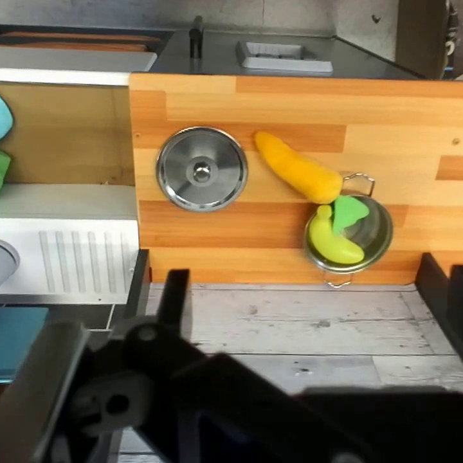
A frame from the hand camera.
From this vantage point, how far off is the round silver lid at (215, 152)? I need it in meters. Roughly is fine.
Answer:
0.49 meters
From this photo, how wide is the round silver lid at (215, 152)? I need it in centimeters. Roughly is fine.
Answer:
10 centimeters
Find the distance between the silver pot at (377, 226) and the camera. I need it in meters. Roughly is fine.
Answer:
0.52 meters
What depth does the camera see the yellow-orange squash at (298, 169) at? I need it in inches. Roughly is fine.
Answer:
18 inches
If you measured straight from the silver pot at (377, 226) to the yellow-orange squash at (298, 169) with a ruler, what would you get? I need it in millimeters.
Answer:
121 millimeters
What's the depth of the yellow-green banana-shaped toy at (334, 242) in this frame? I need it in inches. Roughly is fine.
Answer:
20 inches
